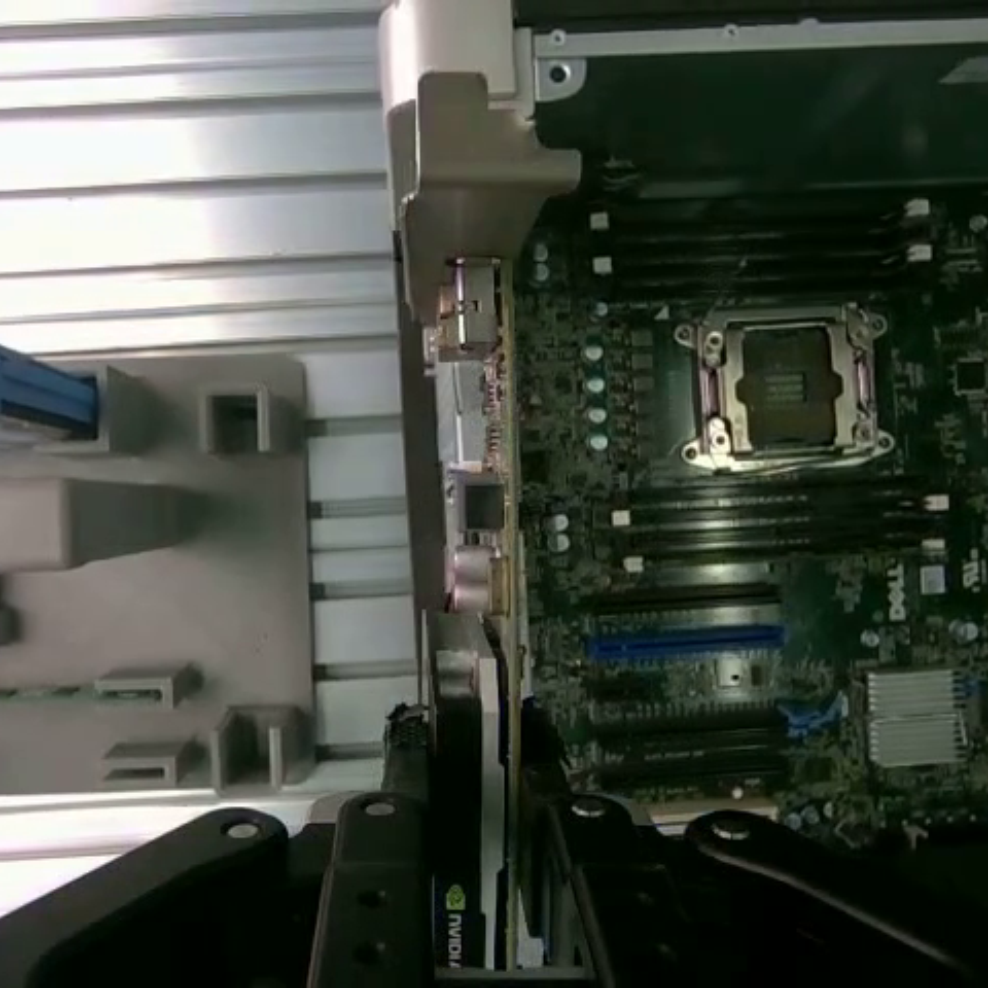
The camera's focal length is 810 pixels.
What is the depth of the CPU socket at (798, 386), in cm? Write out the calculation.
Physical span ≈ 8.3 cm
Edge pixels: (699, 392), (874, 383)
Apparent span = √((874 − 699)² + (392 − 383)²) = 175 px
Depth = focal length × physical span ÷ apparent span = 810 × 8.3 ÷ 175 = 38.4 cm
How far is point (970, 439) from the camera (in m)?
0.384
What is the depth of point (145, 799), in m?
0.394
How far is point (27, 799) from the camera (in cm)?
39.2
